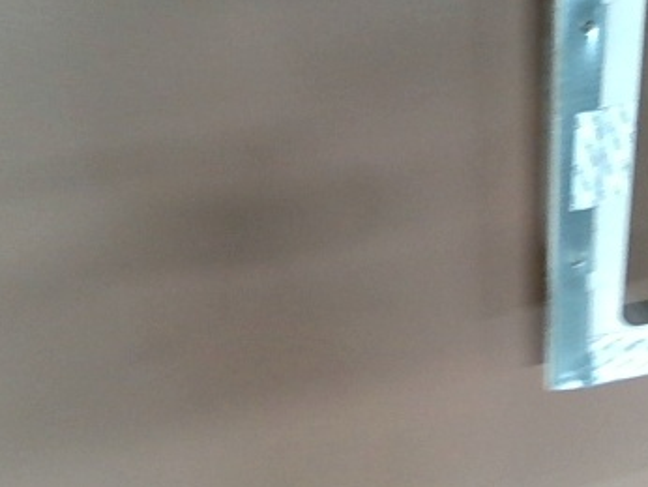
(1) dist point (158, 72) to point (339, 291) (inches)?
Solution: 5.8 inches.
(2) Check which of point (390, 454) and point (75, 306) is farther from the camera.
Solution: Point (390, 454).
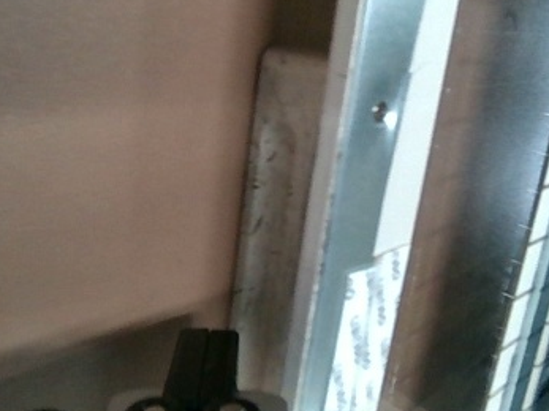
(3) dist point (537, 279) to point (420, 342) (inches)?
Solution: 2.3 inches.
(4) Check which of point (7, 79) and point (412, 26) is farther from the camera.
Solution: Point (412, 26).
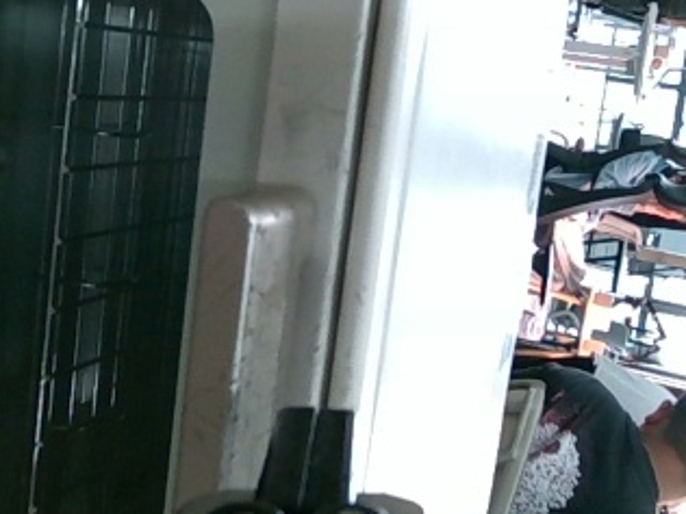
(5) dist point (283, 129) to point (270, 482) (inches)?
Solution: 3.4 inches.
